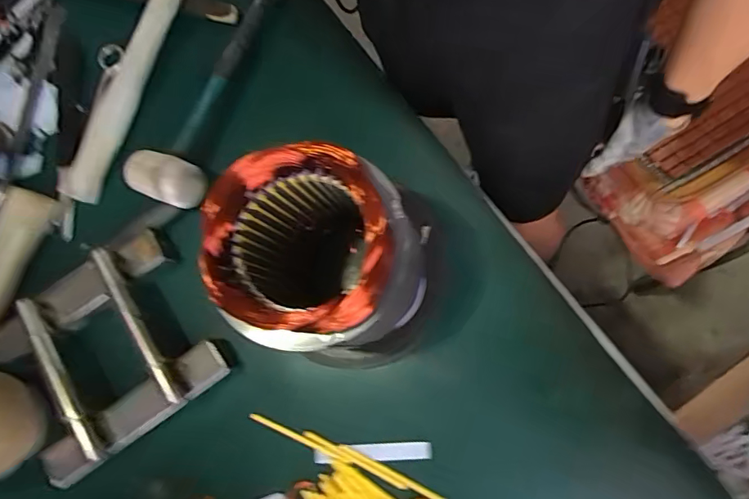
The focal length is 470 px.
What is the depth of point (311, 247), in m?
0.328
